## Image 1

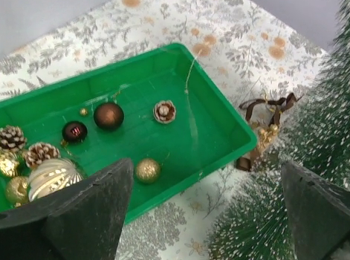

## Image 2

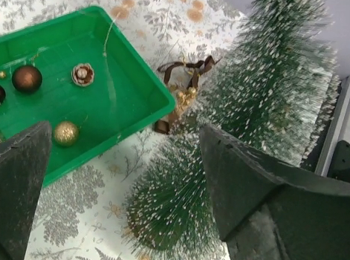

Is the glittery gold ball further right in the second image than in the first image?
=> no
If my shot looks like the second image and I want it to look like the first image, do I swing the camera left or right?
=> left
